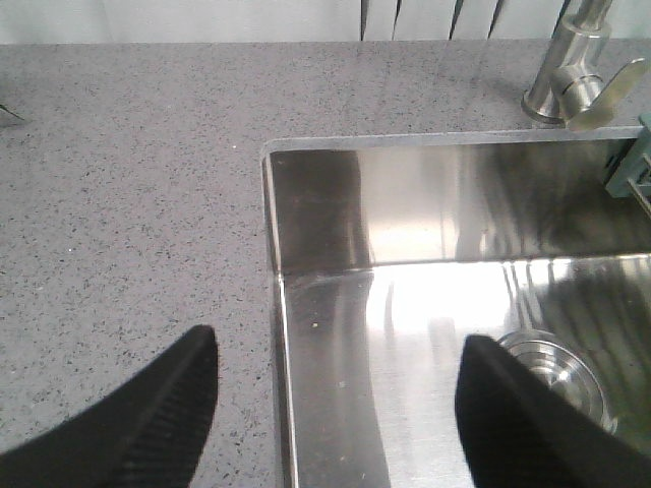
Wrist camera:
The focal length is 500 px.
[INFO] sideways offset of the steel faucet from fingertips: right: 23.1 centimetres
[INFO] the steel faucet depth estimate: 44.3 centimetres
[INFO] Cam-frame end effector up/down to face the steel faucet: up
